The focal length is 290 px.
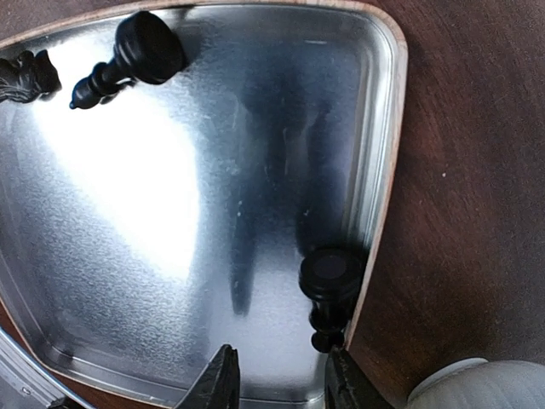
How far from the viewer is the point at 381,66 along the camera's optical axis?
0.064m

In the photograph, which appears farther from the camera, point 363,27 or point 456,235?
point 456,235

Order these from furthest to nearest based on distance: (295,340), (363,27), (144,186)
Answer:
(295,340) → (144,186) → (363,27)

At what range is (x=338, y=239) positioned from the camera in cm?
8.8

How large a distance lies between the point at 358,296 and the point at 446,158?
50 mm

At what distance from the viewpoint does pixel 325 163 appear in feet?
0.259

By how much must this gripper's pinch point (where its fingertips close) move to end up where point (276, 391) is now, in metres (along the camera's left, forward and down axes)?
(0.002, 0.031, 0.040)

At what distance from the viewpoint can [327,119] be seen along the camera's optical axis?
0.244 feet

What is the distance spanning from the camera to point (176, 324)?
0.107m

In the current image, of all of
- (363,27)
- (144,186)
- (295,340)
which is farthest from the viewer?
(295,340)

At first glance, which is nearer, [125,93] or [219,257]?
[125,93]

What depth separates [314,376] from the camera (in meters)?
0.116

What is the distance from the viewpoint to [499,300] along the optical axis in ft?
0.322

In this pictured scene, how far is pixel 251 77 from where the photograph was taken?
7.1cm

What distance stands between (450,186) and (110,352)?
0.170 metres

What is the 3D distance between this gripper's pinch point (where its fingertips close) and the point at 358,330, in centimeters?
3.3

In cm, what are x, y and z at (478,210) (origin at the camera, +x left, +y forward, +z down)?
(-6.9, 8.3, 0.3)

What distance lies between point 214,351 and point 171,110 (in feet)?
0.323

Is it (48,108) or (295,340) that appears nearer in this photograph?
(48,108)

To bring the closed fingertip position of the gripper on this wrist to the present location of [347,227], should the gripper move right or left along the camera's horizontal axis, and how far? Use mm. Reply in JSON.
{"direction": "right", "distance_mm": 20}

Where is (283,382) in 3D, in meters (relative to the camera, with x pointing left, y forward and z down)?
(-0.003, 0.120, 0.086)

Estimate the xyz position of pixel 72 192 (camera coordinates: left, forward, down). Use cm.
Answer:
(7.4, 8.6, -0.3)

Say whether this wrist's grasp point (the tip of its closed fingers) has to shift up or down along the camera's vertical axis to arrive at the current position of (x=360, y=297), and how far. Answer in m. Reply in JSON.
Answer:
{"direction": "up", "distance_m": 0.026}

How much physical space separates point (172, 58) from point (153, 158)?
0.031 meters

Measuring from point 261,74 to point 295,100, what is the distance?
0.011 metres

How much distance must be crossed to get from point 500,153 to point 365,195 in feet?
0.168

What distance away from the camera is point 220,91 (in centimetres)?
7.3
